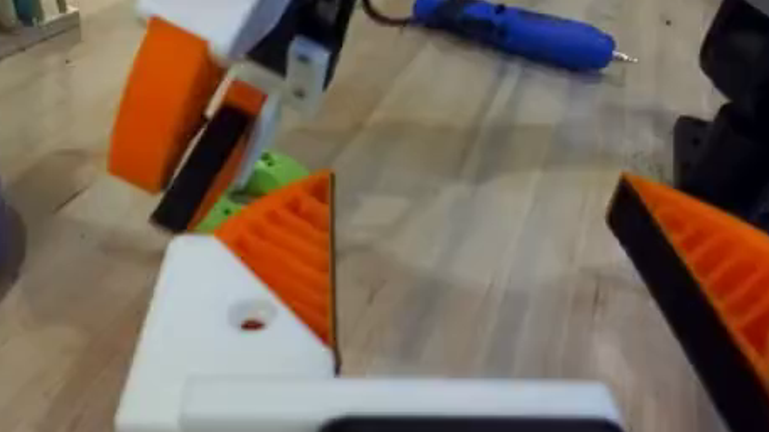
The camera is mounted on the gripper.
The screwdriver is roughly 1.6 in across.
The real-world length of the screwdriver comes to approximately 9.6 in.
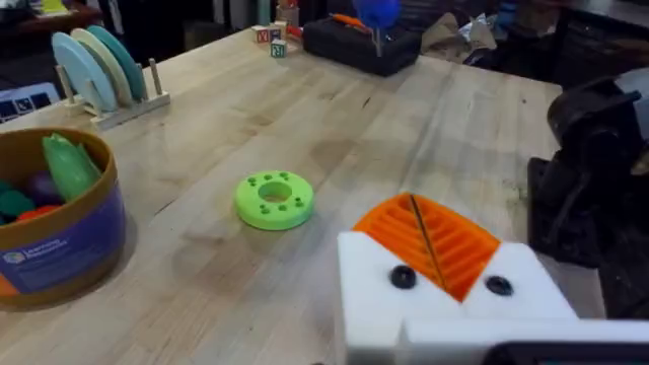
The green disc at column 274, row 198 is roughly 3.4 in across.
